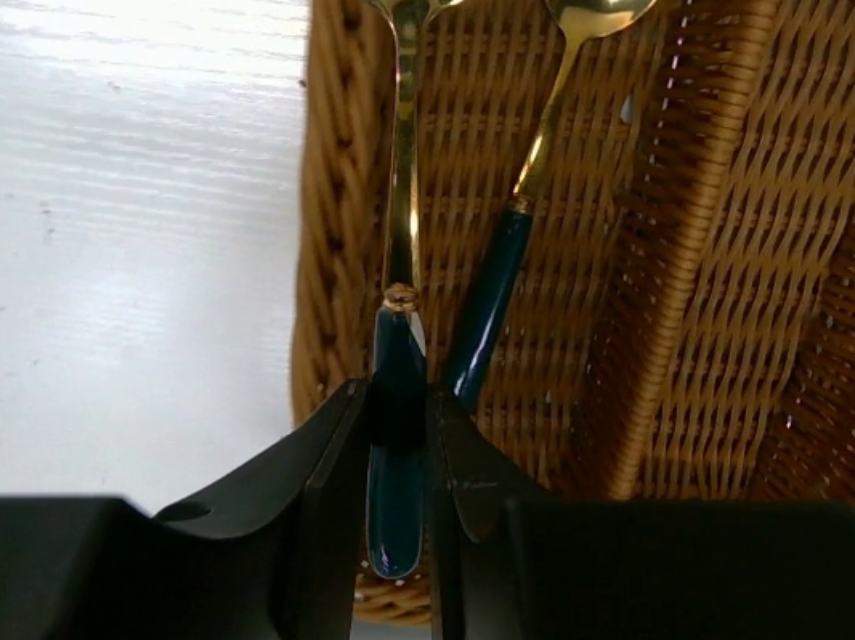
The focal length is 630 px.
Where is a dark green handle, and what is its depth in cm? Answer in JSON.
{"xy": [477, 331], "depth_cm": 21.8}
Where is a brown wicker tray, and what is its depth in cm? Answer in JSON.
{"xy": [719, 318], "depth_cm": 23.6}
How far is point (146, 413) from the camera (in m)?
0.243
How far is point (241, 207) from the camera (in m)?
0.214
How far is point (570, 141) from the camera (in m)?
0.206
